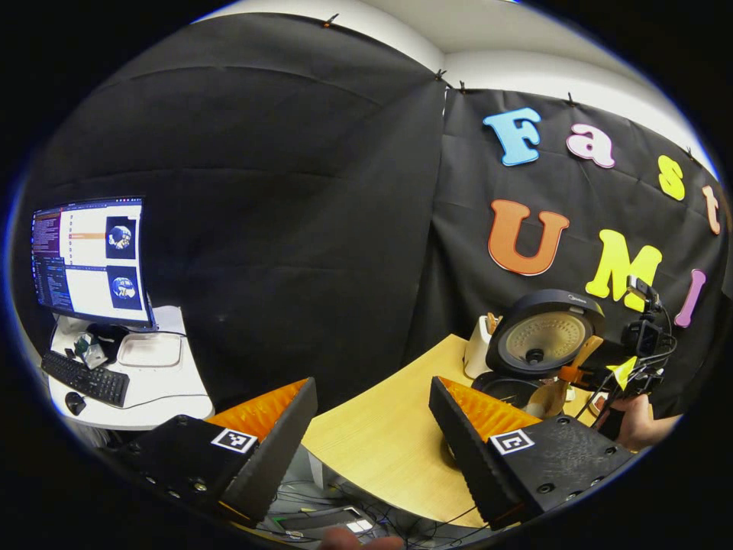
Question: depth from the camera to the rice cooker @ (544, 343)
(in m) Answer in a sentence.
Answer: The rice cooker @ (544, 343) lies at roughly 0.361 metres from the camera.

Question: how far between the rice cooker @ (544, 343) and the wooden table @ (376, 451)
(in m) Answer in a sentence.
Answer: distance from the rice cooker @ (544, 343) to the wooden table @ (376, 451) is roughly 0.400 metres

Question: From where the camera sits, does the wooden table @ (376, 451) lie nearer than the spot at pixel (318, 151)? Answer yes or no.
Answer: yes

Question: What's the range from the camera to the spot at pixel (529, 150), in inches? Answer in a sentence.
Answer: The range from the camera to the spot at pixel (529, 150) is 28.0 inches.

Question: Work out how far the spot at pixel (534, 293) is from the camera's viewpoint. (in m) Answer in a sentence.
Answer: The z-distance from the camera to the spot at pixel (534, 293) is 0.333 metres.

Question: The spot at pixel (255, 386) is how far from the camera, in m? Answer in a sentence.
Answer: In camera coordinates, the spot at pixel (255, 386) has a depth of 0.757 metres.

